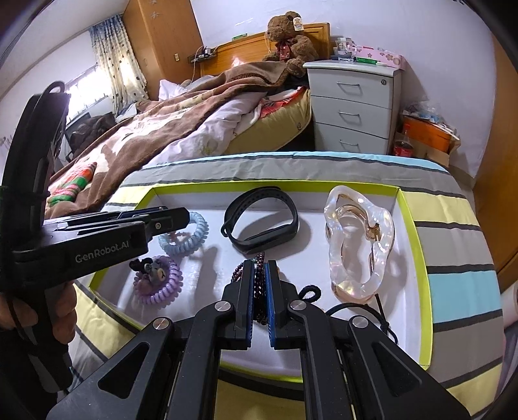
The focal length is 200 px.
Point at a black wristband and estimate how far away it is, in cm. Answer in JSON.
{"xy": [274, 236], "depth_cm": 15.6}
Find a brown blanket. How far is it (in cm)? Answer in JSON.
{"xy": [135, 140], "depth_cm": 62.9}
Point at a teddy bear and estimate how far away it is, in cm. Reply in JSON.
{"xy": [295, 48], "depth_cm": 71.5}
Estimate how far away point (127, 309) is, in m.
0.149
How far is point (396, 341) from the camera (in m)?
0.091
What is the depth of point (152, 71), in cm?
152.1
